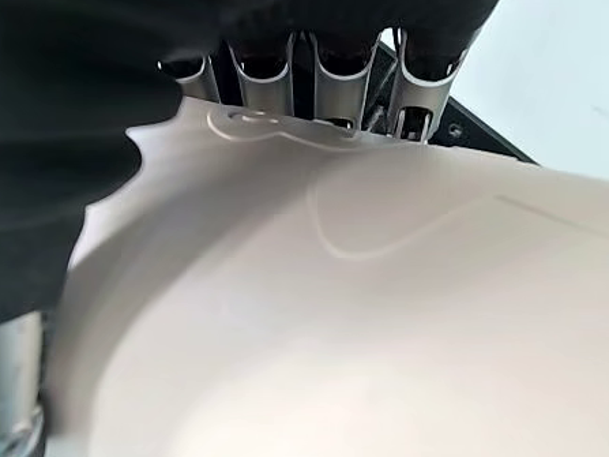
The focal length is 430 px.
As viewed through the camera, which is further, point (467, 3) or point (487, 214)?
point (487, 214)

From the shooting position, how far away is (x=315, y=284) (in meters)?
0.090

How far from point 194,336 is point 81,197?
0.039 m

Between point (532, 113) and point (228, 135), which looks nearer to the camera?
point (228, 135)

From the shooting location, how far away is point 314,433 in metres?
0.083

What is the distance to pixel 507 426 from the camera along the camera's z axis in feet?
0.275

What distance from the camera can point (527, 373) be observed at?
8.5 centimetres

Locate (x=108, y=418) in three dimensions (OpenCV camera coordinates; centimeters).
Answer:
(-3.9, 3.8, 8.6)

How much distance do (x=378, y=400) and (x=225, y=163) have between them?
0.060m

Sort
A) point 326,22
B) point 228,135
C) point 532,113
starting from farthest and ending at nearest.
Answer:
point 532,113, point 228,135, point 326,22

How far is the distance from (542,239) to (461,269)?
2.0 centimetres

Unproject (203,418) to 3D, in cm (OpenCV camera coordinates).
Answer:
(-2.0, 3.7, 8.5)

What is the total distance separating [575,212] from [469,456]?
0.186ft

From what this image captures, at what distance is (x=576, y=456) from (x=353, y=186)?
6.8 cm

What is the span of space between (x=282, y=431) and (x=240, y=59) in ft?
0.284

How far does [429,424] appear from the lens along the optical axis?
0.084 m

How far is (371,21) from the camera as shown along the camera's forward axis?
7.7 cm

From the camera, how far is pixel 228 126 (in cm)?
10.3

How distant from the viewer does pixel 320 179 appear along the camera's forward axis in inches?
3.92

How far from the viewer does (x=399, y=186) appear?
0.100m

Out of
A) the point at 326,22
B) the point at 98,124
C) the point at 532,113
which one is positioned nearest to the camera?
the point at 98,124

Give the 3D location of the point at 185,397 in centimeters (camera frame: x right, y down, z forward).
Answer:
(-2.3, 3.3, 8.5)

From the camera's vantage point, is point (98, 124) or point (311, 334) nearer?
point (98, 124)
